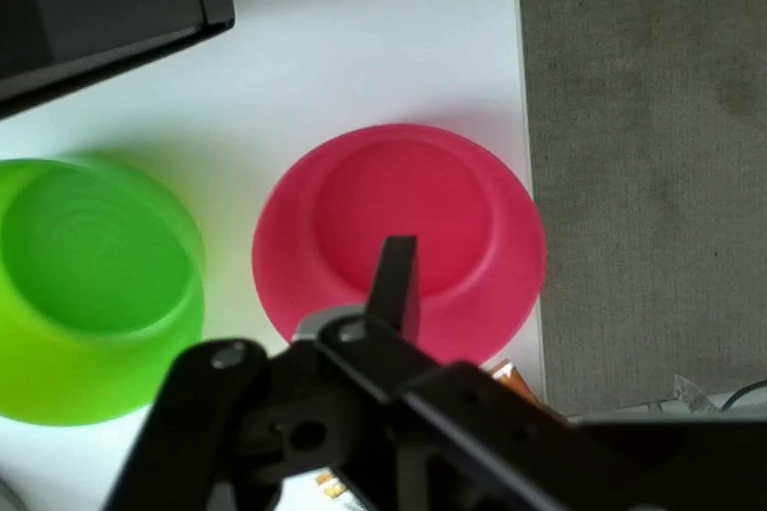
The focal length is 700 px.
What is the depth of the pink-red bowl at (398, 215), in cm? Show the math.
Physical span ≈ 12.3 cm
Opposite edges: (259, 219), (544, 259)
Apparent span = √((544 - 259)² + (259 - 219)²) = 288 px
Depth = focal length × physical span / apparent span = 700 × 12.3 / 288 = 29.9 cm
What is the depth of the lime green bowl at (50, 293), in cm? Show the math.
Physical span ≈ 11.8 cm
Opposite edges: (44, 160), (44, 423)
Apparent span = 423 - 160 = 263 px
Depth = focal length × physical span / apparent span = 700 × 11.8 / 263 = 31.4 cm
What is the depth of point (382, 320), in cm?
12.3
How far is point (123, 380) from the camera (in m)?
0.329
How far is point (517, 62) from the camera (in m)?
0.311
